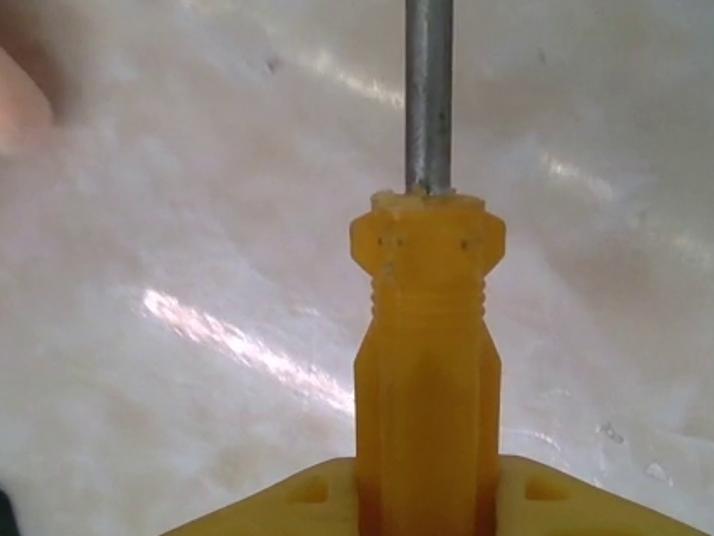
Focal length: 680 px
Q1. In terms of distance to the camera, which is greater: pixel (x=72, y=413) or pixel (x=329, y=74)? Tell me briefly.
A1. From the camera's viewpoint, the farther of pixel (x=72, y=413) and pixel (x=329, y=74) is pixel (x=72, y=413).

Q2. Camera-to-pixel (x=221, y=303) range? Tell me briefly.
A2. Relative to the camera, pixel (x=221, y=303) sits at a depth of 196 millimetres.

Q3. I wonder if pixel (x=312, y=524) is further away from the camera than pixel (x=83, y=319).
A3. no

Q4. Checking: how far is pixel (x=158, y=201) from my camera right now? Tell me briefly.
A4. The distance between the lens and pixel (x=158, y=201) is 193 millimetres.

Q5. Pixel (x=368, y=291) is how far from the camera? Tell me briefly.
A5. Measured from the camera, pixel (x=368, y=291) is 188 millimetres away.

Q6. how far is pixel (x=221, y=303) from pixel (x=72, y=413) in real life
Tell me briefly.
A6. Taking depth into account, pixel (x=72, y=413) and pixel (x=221, y=303) are 60 millimetres apart.

